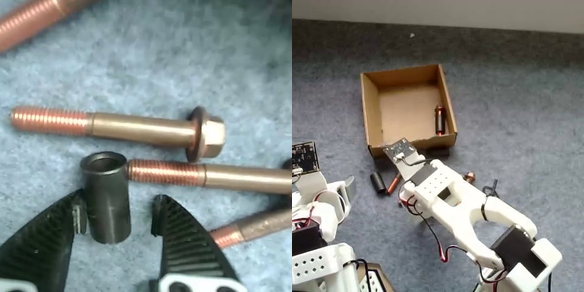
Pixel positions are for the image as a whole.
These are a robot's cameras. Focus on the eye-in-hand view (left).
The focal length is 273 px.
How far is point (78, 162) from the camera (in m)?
0.11
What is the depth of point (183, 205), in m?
0.12
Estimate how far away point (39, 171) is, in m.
0.11
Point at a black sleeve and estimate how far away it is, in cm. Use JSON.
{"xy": [106, 204], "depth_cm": 9.9}
